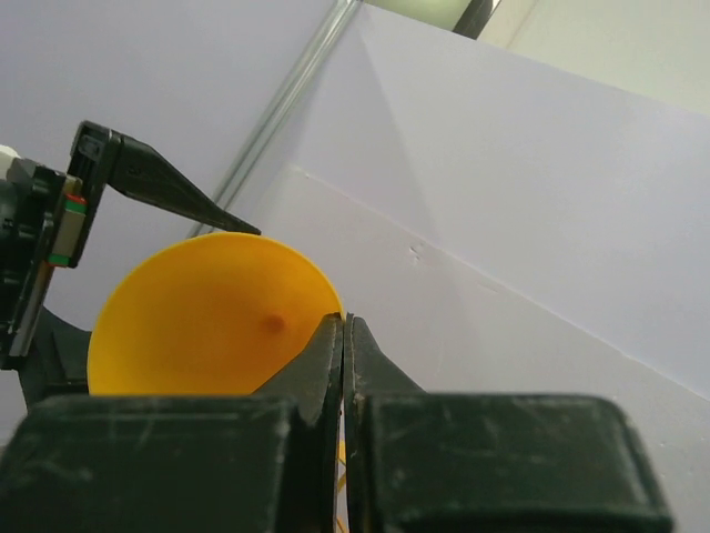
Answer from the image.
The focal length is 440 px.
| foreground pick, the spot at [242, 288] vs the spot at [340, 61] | the spot at [242, 288] |
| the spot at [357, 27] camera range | 812 mm |
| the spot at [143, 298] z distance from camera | 146 mm |
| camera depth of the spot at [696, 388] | 541 mm |
